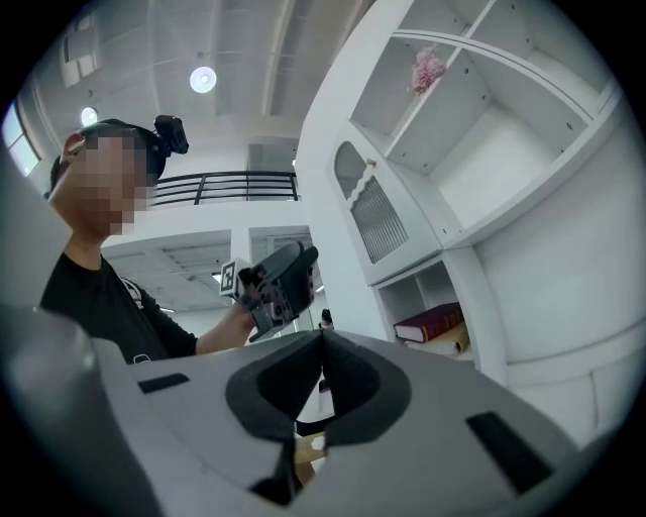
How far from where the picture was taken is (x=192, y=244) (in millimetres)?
2076

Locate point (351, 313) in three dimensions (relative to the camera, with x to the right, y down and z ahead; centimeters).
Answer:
(24.0, 46.1, 116.7)

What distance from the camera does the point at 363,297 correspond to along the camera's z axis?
100.8cm

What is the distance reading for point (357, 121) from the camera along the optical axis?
1.678ft

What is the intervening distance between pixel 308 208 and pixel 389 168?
65.96 inches

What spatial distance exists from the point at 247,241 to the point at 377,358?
1.84m

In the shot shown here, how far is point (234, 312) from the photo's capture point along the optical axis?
0.26 meters

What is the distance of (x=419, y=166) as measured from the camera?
433 mm

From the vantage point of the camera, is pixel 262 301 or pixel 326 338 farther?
pixel 262 301

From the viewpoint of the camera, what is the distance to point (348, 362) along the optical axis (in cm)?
7.5

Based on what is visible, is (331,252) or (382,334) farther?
(331,252)

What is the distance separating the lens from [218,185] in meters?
2.12

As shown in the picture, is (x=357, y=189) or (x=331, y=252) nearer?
(x=357, y=189)

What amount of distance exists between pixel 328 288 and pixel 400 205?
4.330ft

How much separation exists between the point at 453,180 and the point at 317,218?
1.40 meters

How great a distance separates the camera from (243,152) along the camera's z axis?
2.75m

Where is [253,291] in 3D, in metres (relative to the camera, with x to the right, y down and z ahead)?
(-0.114, 0.059, 0.240)

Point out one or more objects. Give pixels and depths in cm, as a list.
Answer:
- door (372, 217): 47.7 cm
